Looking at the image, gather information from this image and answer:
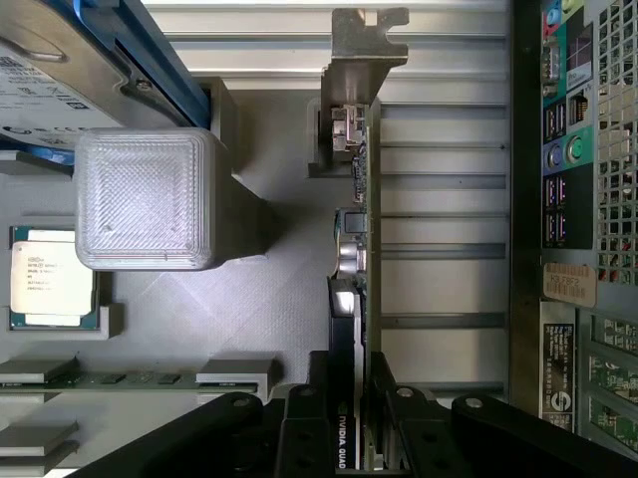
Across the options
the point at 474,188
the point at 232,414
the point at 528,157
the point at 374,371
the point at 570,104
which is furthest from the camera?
the point at 474,188

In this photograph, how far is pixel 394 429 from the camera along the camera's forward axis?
0.100 metres

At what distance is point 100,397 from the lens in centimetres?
21.4

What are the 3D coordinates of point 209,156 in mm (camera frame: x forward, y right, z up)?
(78, -22, 17)

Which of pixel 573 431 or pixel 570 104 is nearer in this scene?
pixel 570 104

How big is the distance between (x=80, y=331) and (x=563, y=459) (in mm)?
211

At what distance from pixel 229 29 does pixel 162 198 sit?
0.185 metres

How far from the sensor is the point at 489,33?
219 millimetres

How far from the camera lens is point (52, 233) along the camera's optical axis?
0.201m

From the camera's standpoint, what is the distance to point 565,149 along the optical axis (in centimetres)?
18.1

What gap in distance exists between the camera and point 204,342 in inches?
8.44

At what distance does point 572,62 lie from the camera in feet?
0.576

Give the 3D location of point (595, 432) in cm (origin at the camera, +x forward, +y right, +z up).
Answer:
(18.9, 13.4, -9.2)

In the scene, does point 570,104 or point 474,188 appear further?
point 474,188

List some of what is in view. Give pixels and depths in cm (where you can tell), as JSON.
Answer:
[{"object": "processor", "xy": [50, 280], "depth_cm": 19.9}, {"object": "green board", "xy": [371, 199]}]

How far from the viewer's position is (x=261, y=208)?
0.204 metres

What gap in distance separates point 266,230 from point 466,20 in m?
0.163

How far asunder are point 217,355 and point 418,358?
0.111 m
